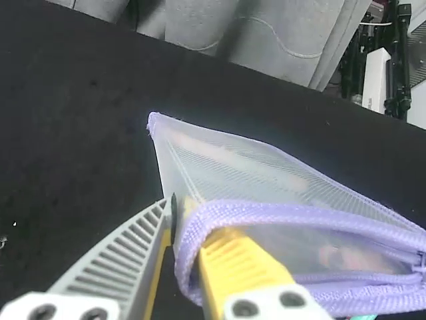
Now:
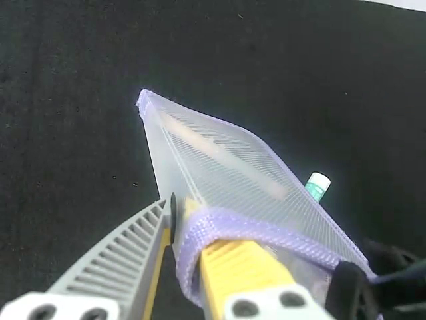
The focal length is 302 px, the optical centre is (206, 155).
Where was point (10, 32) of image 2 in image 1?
[141, 88]
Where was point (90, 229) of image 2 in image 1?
[165, 276]
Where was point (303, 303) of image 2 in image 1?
on the gripper
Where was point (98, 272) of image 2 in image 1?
on the gripper
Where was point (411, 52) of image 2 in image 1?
out of view
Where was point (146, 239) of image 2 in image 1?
on the gripper
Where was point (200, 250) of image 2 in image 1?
moved
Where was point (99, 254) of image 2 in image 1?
on the gripper
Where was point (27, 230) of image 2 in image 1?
hidden
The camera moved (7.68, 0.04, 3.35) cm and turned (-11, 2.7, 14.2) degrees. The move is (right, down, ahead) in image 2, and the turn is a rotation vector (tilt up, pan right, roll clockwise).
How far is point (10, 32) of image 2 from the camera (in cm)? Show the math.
Match in image 1: (141, 88)
Lens distortion: small
Without the rotation = (141, 88) rotated by (11, -2.7, -14.2) degrees = (99, 45)
Disparity in x = 99 - 10 = 89 px
Pixels from centre = 99 - 206 = -107 px
Depth = (focal length · move right - pixels from centre · move ahead) / disparity = (302 · 7.68 - (-107) · 3.35) / 89 = (2319.36 - (-358.45)) / 89 = 2677.81 / 89 = 30.1 cm
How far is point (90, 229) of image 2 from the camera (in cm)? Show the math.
Match in image 1: (165, 276)
Lens distortion: small
Without the rotation = (165, 276) rotated by (11, -2.7, -14.2) degrees = (176, 221)
Disparity in x = 176 - 90 = 86 px
Pixels from centre = 176 - 206 = -30 px
Depth = (focal length · move right - pixels from centre · move ahead) / disparity = (302 · 7.68 - (-30) · 3.35) / 86 = (2319.36 - (-100.5)) / 86 = 2419.86 / 86 = 28.1 cm
